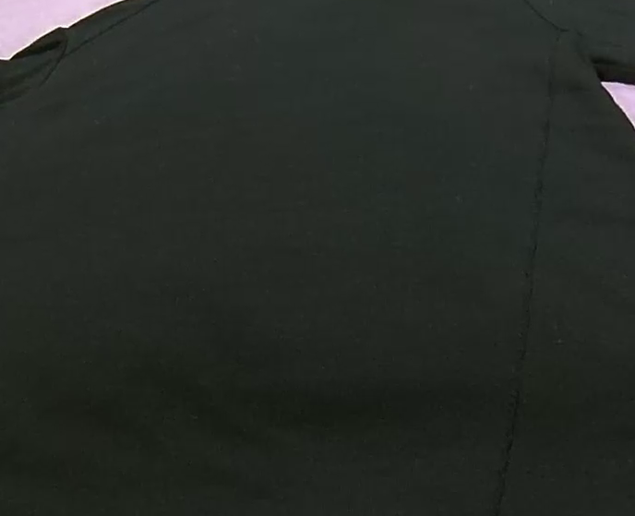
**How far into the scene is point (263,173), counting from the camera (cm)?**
~36.1cm

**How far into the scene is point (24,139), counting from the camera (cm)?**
~44.9cm

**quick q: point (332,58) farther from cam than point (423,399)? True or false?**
True

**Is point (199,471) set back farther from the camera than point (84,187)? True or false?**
False

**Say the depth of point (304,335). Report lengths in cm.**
~28.3cm

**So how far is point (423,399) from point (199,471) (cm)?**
~9.1cm

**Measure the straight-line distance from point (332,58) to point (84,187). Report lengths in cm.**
~17.2cm

